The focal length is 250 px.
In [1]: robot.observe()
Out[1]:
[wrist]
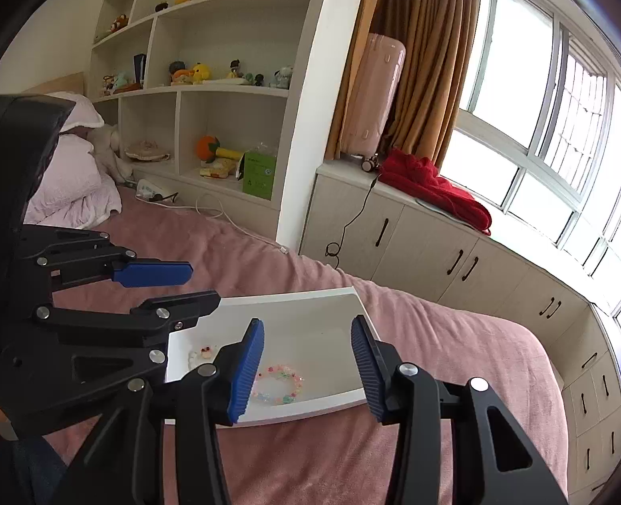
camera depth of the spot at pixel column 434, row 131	947 mm
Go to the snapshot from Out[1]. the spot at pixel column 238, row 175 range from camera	623 mm
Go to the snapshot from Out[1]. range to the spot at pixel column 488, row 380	353 mm
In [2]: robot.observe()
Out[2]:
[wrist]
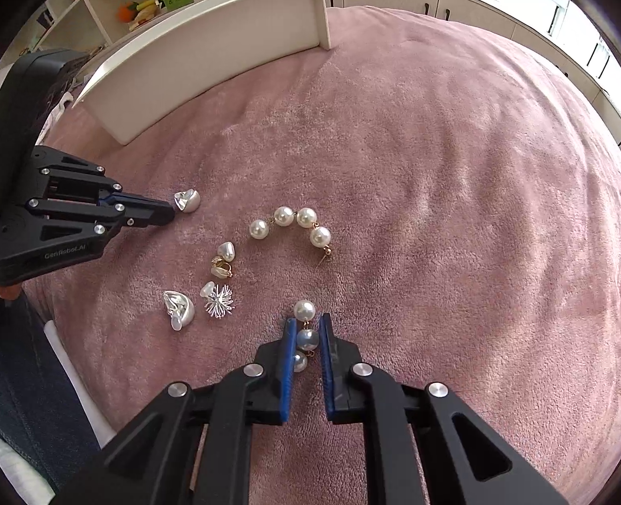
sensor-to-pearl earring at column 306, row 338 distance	118 mm
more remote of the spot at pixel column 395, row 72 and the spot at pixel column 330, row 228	The spot at pixel column 395, row 72
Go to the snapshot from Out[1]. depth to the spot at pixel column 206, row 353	354 mm
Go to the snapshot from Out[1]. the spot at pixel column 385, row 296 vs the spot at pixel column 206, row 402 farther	The spot at pixel column 385, row 296
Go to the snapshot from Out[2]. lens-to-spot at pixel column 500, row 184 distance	136 mm
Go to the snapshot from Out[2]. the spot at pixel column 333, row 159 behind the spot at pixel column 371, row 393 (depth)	97 mm
